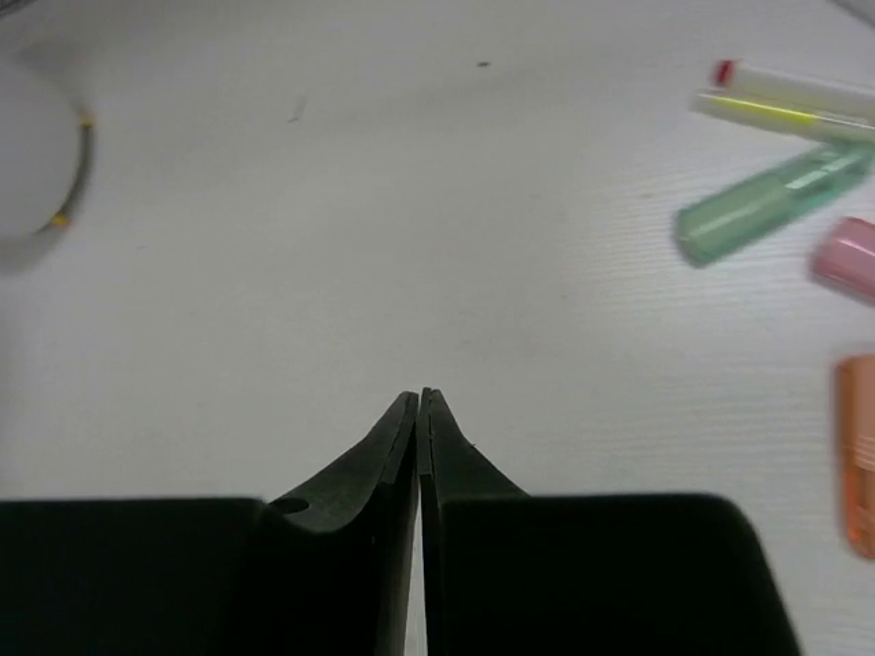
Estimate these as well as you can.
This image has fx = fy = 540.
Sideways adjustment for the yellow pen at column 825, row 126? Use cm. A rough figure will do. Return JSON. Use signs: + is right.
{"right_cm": 18}
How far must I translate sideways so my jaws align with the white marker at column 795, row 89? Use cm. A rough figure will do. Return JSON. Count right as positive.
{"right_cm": 17}
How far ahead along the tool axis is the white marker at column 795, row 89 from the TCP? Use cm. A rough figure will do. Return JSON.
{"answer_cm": 16}
